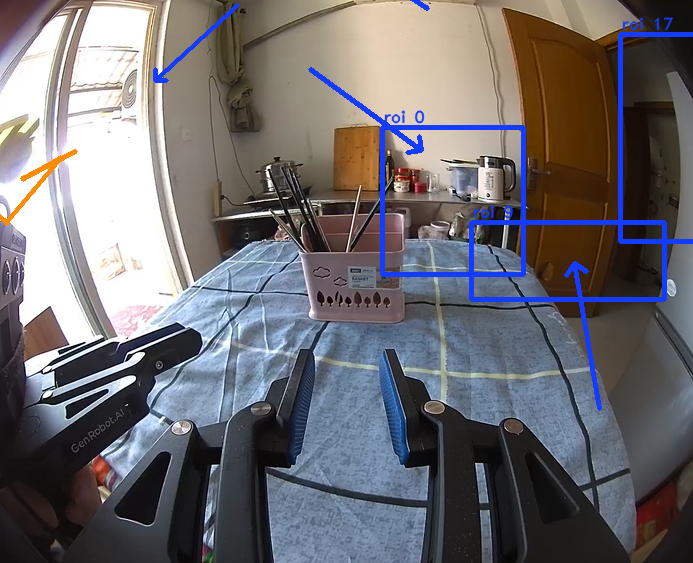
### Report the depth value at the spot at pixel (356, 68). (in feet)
4.3

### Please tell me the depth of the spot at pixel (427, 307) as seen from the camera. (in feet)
1.3

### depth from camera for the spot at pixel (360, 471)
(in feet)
0.6

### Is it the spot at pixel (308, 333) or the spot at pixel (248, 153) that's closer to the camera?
spot at pixel (308, 333)

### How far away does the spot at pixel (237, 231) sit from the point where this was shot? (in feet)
5.6

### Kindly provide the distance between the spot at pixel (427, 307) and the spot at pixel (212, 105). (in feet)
6.0

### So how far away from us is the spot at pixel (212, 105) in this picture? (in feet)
4.2

